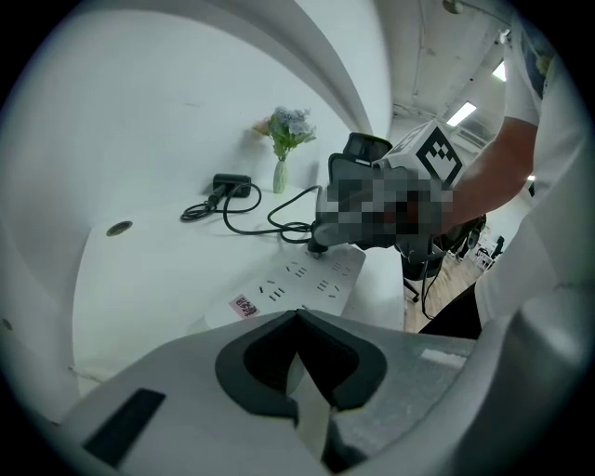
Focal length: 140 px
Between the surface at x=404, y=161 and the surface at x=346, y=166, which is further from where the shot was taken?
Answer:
The surface at x=346, y=166.
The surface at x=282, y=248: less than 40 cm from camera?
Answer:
Yes.
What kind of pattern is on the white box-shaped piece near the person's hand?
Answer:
A black and white pixel-like square marker
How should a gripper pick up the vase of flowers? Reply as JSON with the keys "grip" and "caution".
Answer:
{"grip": "Close gently around the body of the vase, below the flowers", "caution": "Keep it upright and avoid crushing the petals or catching the black cable"}
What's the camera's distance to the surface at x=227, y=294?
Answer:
15.1 cm.
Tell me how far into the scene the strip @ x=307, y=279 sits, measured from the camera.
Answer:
15.4 cm.
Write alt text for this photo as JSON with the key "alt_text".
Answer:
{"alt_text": "Fisheye view over a gripper of a white desk with a power strip, a black cable and a small vase of flowers, as a person reaches in from the right"}
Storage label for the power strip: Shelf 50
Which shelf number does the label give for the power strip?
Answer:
The label says the power strip goes on shelf 50.
